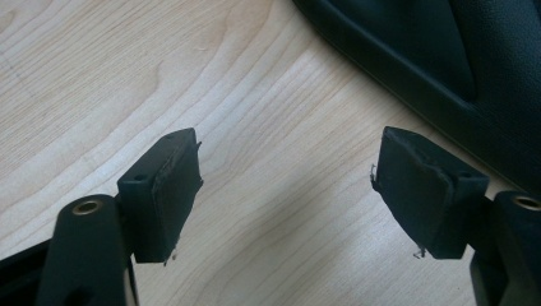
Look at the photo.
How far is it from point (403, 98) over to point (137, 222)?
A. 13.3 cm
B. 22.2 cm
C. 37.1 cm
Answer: A. 13.3 cm
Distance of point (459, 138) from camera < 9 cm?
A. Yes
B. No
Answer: B. No
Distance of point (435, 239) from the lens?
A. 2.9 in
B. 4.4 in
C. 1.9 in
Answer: A. 2.9 in
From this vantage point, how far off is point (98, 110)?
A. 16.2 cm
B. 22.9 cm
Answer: A. 16.2 cm
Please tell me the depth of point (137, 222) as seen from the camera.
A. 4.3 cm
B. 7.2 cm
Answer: B. 7.2 cm
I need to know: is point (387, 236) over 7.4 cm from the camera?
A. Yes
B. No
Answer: A. Yes
